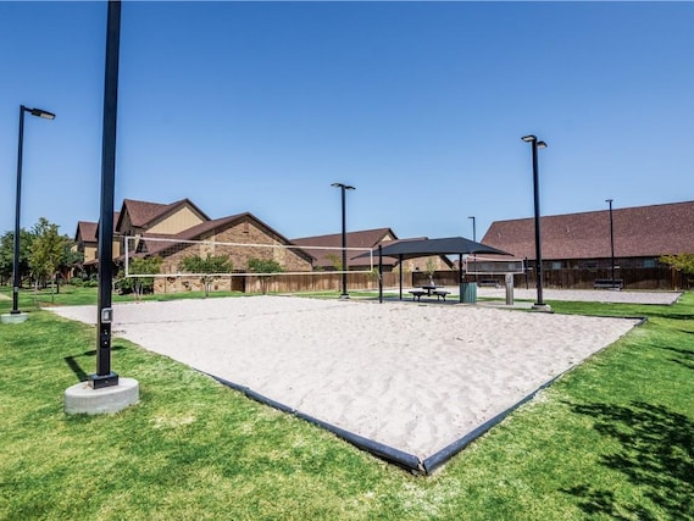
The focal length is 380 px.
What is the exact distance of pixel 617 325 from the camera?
30.5ft

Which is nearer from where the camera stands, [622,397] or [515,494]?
[515,494]

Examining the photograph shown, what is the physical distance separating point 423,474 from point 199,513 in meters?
1.50

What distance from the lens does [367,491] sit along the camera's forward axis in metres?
2.57

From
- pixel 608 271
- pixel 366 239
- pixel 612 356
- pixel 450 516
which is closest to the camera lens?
pixel 450 516

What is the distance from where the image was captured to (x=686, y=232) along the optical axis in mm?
30726

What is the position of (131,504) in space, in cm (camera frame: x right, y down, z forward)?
(-136, 154, 247)

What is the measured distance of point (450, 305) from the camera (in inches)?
609

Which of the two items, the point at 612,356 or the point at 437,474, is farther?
the point at 612,356

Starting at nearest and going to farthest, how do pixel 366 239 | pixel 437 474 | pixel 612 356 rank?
pixel 437 474 < pixel 612 356 < pixel 366 239

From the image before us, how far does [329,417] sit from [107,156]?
12.3 feet

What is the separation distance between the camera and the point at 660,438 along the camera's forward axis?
323 centimetres

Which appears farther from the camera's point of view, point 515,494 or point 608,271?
point 608,271

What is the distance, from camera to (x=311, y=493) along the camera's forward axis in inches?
101

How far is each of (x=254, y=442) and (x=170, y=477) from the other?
71 cm

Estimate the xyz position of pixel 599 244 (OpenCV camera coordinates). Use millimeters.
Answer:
(22692, -1409, 33872)

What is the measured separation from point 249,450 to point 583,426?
9.84 feet

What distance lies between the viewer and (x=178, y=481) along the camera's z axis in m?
2.72

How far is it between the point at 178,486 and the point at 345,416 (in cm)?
159

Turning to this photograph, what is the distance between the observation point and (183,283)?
2889 centimetres

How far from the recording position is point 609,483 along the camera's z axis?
8.53ft

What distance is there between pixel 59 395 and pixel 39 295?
2585 cm

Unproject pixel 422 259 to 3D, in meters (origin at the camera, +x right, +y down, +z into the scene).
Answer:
(8.90, -0.12, 44.84)
